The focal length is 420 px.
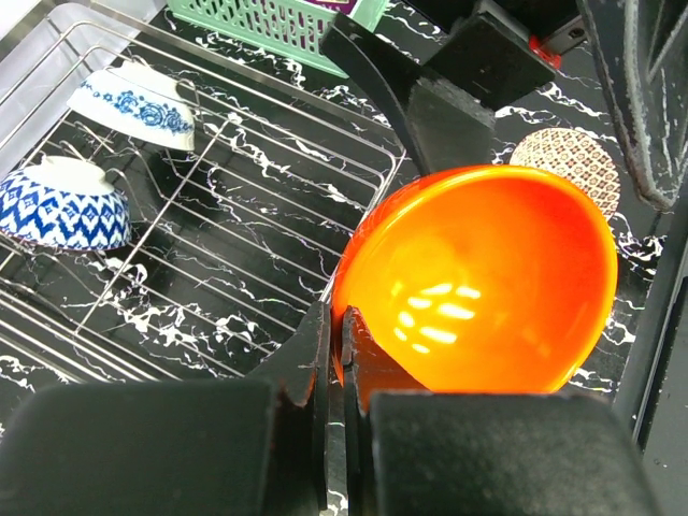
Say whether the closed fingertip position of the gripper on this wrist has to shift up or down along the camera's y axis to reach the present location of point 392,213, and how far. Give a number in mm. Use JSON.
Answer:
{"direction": "up", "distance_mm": 34}

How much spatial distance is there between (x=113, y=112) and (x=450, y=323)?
348mm

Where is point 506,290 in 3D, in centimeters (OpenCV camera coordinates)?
(6.9, 1.2, 17.9)

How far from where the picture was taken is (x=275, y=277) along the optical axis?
45.1 centimetres

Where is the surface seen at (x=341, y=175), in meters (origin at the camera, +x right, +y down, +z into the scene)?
(-0.005, -0.101, 0.492)

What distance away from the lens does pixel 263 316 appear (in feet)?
1.44

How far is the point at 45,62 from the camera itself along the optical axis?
455 mm

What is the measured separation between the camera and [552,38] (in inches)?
7.27

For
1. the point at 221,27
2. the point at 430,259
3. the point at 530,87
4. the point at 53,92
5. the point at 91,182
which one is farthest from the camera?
the point at 221,27

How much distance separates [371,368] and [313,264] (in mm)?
368

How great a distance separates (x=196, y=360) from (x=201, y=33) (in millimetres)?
426

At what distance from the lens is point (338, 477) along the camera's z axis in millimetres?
391

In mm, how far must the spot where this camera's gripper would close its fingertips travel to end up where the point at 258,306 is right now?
305

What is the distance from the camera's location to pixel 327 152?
0.50m

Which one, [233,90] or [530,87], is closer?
[530,87]

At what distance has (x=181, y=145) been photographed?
0.41 metres

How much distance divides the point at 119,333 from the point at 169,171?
0.19 m

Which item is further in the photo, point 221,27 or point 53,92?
point 221,27

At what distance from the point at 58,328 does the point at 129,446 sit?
1.601 ft

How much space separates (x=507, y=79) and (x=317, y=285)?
29.3 cm

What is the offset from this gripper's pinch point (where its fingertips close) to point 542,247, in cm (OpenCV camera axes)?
(8.0, -2.5, 1.5)

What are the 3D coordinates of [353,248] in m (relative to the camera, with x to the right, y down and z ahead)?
(0.002, -0.004, 0.138)

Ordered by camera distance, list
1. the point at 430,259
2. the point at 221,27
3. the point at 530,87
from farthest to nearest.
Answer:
the point at 221,27 > the point at 530,87 > the point at 430,259

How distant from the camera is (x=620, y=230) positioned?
481 millimetres

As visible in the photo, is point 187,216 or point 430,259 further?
point 187,216

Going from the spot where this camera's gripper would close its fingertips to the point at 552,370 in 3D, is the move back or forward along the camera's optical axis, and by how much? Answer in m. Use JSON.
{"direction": "forward", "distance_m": 0.022}

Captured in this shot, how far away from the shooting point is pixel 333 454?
1.304ft
